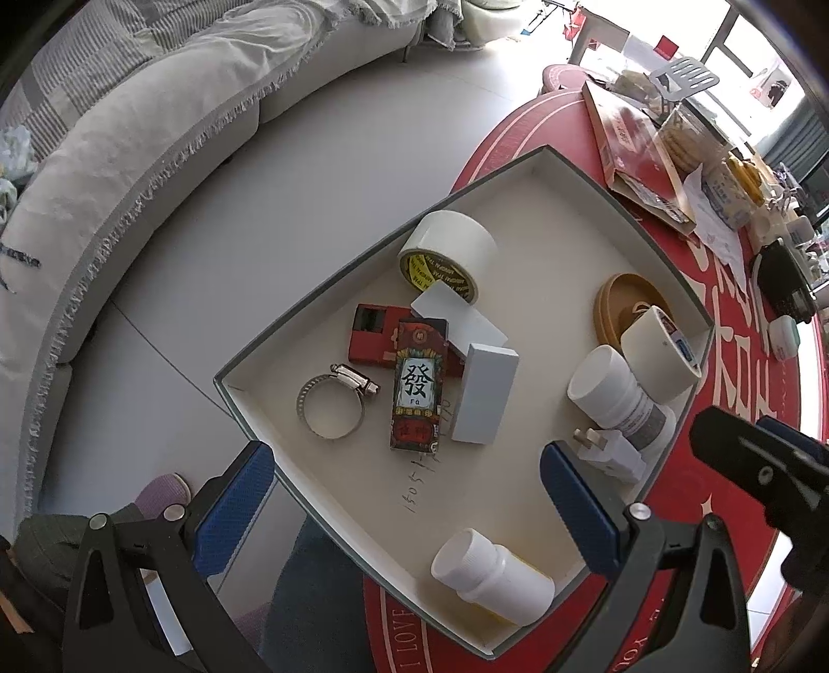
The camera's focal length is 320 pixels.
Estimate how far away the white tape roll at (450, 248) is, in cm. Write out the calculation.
Real size ≈ 4.1 cm
Edge pixels: (409, 238), (485, 271)
Apparent size = √((485 − 409)² + (271 − 238)²) = 83 px
Distance from the camera = focal length × real size / apparent size = 320 × 4.1 / 83 = 15.8 cm
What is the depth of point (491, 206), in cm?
21.1
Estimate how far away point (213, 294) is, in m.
0.651
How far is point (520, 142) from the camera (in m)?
0.248
